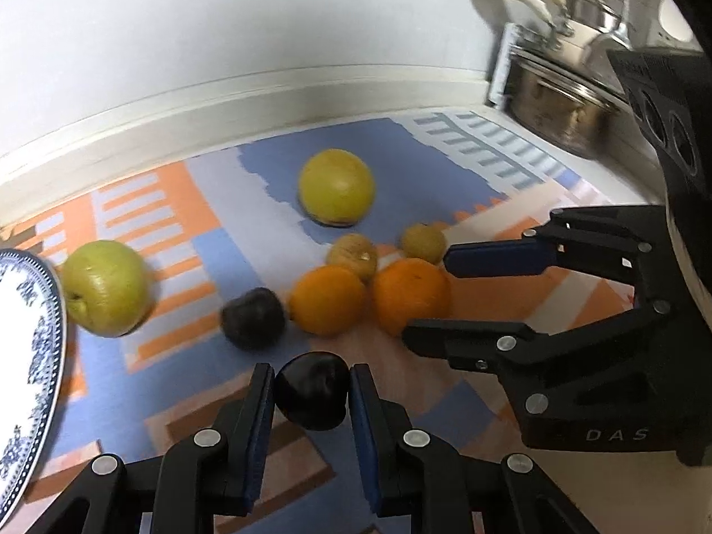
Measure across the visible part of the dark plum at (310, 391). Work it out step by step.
True size ≈ 2.8 cm
Edge pixels: (305, 429), (316, 351)
Size in the image = √((316 − 305)² + (429 − 351)²) = 79 px
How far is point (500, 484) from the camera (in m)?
0.06
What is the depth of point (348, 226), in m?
0.23
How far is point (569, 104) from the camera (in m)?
0.35
